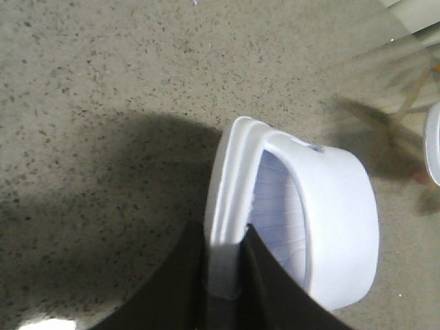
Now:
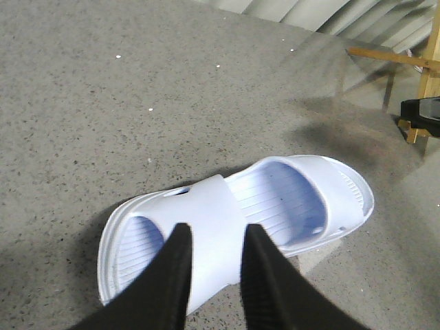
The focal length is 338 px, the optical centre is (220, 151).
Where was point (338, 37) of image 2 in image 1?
[427, 50]
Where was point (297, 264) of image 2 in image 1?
hidden
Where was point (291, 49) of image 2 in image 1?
[391, 39]
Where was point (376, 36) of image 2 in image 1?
out of view
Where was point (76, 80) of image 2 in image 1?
out of view
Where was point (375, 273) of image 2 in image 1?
[410, 283]
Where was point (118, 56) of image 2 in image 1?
out of view
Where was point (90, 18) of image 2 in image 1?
out of view
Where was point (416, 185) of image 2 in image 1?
out of view
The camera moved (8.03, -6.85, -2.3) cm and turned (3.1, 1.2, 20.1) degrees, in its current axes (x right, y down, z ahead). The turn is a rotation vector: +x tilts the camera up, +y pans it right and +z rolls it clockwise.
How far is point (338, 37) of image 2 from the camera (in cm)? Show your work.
Same point in image 1: (427, 50)
Lens distortion: small
With the camera's turn undone = (427, 50) rotated by (-3.1, -1.2, -20.1) degrees = (371, 9)
Shift in x = 371 - 338 = 33 px
Pixels from centre = 371 - 220 = 151 px
Depth = (focal length · move right - pixels from centre · move ahead) / shift = (338 · 8.03 - 151 · (-2.3)) / 33 = (2714.14 - (-347.3)) / 33 = 3061.44 / 33 = 92.8 cm
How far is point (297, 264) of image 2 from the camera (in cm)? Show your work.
Same point in image 1: hidden, so can't triangulate
Depth ≈ 39.6 cm
